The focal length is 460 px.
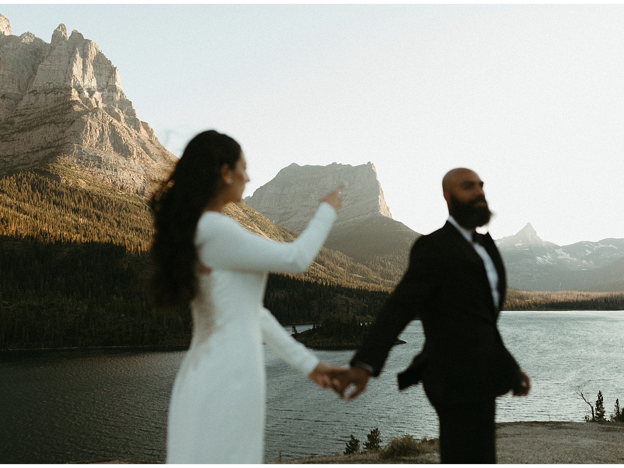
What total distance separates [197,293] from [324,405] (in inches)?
2098

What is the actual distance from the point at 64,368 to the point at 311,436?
5195cm

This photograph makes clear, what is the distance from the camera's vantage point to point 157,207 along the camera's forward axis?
9.17 feet

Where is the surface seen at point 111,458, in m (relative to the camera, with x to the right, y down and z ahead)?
(-15.53, 17.38, 36.43)

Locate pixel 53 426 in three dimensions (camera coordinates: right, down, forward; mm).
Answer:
(-25141, 18779, 45916)

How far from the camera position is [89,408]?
51618mm

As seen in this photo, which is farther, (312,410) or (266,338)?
(312,410)

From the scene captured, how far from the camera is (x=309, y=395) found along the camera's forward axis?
2251 inches

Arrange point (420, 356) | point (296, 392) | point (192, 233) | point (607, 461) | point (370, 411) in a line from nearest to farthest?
point (192, 233) < point (420, 356) < point (607, 461) < point (370, 411) < point (296, 392)

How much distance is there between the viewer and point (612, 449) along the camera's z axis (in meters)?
15.5

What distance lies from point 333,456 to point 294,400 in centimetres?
3797

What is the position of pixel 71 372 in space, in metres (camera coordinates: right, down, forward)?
(-36.19, 20.89, 71.04)

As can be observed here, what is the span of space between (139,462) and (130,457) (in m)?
3.38

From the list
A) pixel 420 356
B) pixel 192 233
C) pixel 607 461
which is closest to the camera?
pixel 192 233

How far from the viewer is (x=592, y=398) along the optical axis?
49.2 m

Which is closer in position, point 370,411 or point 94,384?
point 370,411

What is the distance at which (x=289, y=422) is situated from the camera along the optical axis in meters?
44.6

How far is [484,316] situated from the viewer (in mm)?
2963

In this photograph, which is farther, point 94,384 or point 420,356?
point 94,384

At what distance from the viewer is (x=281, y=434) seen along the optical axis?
40420mm

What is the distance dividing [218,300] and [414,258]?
1.33m

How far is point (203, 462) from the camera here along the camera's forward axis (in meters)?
2.50

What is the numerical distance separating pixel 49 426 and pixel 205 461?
53.1 m
